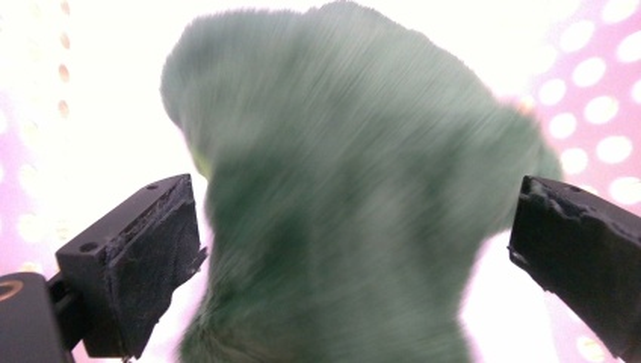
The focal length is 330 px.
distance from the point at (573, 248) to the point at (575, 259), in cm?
0.2 centimeters
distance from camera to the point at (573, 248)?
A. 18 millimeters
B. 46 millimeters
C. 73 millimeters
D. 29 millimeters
C.
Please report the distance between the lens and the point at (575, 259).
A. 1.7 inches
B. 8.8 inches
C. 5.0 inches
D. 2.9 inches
D.
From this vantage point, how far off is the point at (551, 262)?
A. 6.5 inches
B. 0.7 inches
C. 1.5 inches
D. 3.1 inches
D.
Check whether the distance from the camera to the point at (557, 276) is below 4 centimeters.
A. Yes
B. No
B.
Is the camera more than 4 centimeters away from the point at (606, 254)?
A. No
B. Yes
B.
